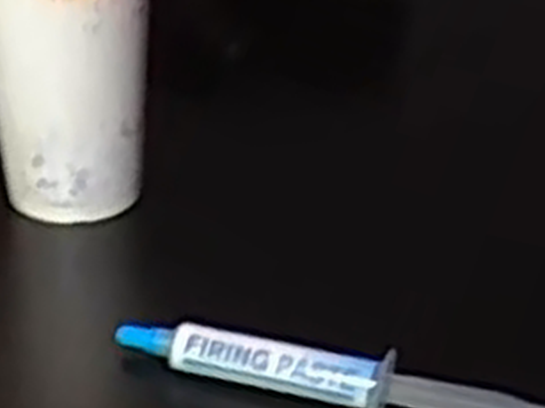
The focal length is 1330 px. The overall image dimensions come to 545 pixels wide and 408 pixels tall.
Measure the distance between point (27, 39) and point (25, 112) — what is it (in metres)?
0.034

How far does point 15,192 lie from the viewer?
559 mm

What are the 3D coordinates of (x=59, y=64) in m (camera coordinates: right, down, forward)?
(-0.082, -0.053, 0.511)

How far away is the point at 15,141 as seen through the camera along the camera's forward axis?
0.544 m

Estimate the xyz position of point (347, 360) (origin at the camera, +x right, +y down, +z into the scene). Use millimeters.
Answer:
(25, 54, 452)

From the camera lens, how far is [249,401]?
46.7cm

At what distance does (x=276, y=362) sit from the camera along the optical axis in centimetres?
45.6

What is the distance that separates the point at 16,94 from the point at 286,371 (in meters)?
0.163

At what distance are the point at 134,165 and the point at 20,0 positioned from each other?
8.8cm

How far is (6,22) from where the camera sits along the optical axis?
51.2 cm

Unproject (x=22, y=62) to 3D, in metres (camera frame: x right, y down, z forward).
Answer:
(-0.097, -0.055, 0.517)

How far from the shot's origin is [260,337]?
1.500ft

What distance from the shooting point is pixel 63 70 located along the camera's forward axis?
51.2 centimetres

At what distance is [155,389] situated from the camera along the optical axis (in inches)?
18.91

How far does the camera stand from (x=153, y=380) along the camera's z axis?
1.570 feet
